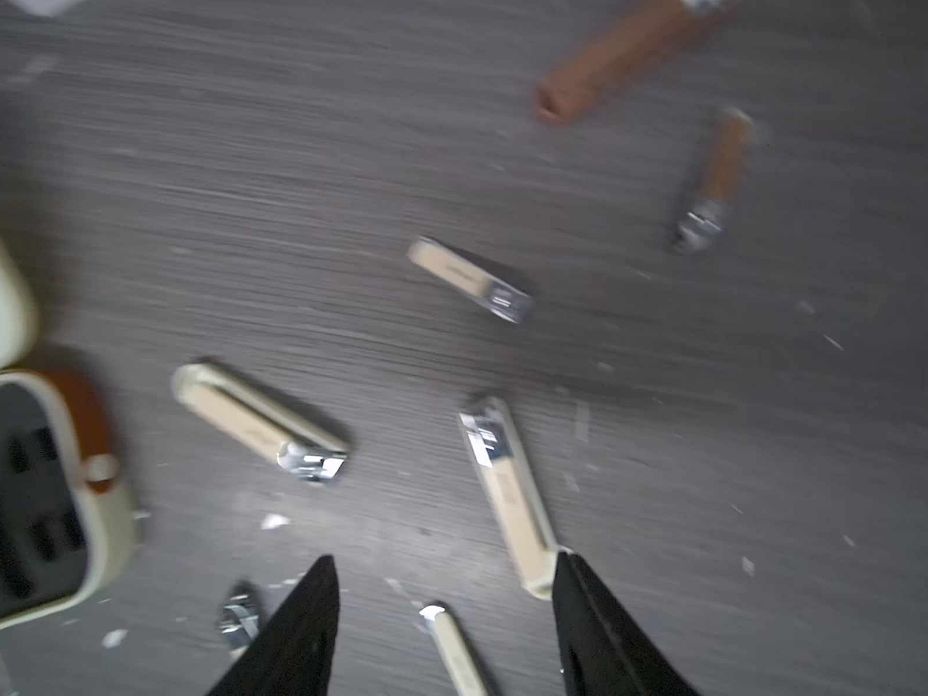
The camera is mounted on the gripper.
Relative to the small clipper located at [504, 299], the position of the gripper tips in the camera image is lower.
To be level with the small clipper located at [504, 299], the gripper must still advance 0.103 meters.
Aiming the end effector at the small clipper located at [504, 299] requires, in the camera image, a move up.
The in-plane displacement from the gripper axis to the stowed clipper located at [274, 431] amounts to 0.089 meters left and 0.027 meters down.
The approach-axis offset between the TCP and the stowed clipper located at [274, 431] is 0.085 meters.
